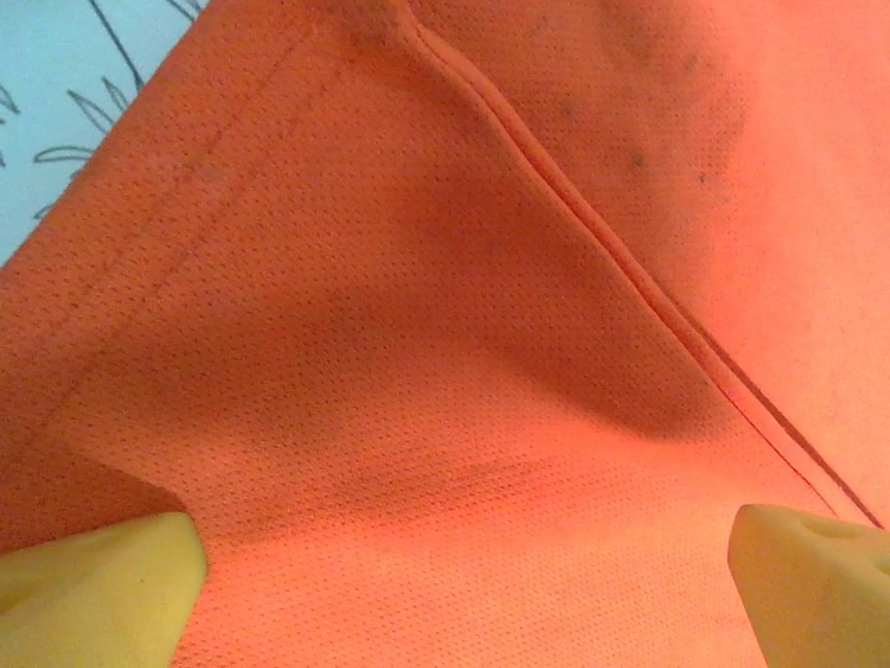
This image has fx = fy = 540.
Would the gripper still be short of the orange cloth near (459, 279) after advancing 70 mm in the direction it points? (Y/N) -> N
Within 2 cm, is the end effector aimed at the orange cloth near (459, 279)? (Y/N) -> N
